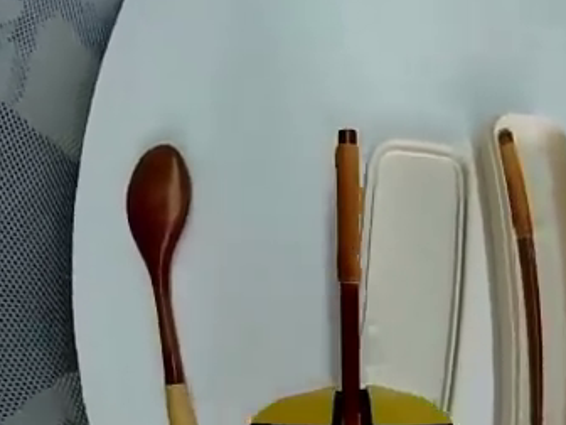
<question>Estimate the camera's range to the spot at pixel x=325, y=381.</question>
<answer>It's roughly 163 millimetres from the lens.</answer>
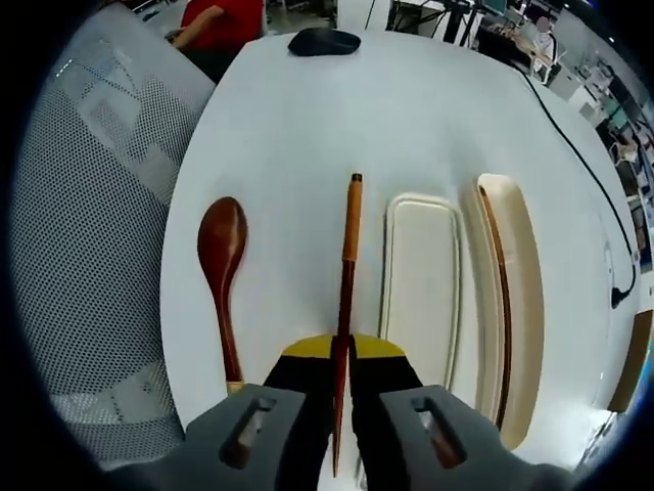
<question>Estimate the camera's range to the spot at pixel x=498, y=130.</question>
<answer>It's roughly 176 millimetres from the lens.</answer>
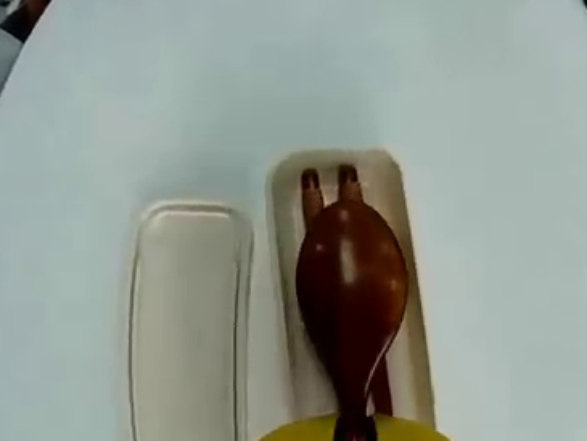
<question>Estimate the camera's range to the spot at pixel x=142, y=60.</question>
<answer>It's roughly 186 millimetres from the lens.</answer>
